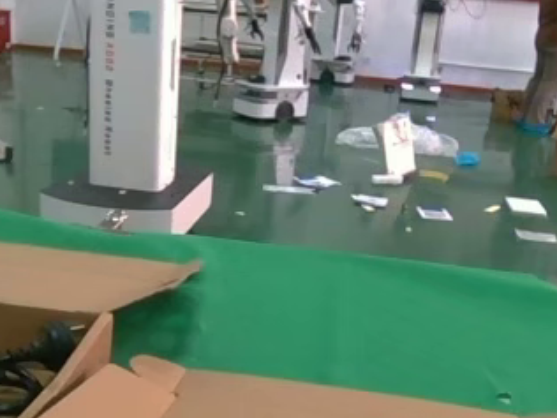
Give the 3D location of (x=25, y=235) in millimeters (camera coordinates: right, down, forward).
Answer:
(-275, 29, 742)

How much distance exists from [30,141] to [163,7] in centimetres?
228.3

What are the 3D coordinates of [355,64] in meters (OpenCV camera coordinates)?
(0.745, -1.407, 6.891)

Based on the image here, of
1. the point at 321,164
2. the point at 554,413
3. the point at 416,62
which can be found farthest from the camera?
the point at 416,62

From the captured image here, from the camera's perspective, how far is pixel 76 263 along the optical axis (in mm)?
677

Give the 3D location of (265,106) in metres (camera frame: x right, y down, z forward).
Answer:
(-0.110, -0.814, 5.610)

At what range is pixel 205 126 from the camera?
17.450 ft

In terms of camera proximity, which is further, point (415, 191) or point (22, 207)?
point (415, 191)

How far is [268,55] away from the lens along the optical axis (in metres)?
5.686

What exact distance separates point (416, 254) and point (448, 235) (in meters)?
0.381

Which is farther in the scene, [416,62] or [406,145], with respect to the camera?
[416,62]

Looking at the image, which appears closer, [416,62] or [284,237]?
[284,237]

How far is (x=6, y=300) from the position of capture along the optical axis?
0.486 metres

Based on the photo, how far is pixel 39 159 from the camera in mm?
4039

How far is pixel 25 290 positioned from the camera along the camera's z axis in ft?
1.870

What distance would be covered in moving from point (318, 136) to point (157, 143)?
284.5 cm

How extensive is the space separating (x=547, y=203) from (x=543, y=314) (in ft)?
11.946

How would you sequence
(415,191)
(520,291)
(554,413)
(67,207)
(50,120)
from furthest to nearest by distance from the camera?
(50,120) → (415,191) → (67,207) → (520,291) → (554,413)

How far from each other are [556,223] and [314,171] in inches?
56.19

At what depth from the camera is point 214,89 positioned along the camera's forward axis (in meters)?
6.174

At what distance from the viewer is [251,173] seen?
13.621 ft

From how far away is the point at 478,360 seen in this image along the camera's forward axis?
1.894ft

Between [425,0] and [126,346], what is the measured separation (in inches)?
262.74
